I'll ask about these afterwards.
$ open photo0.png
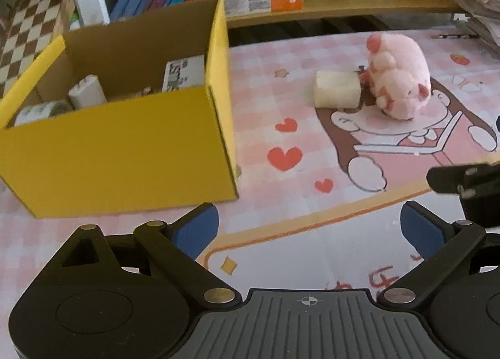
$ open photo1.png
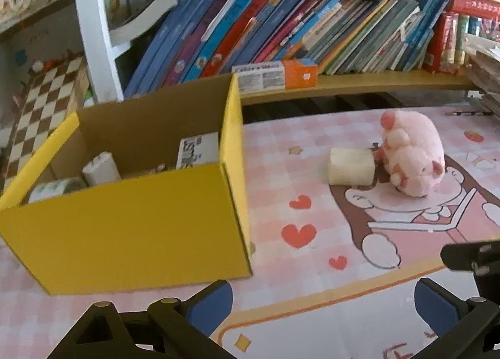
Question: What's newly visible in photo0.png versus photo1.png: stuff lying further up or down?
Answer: Down

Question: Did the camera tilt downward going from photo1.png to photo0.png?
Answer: Yes

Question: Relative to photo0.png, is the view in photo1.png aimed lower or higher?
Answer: Higher

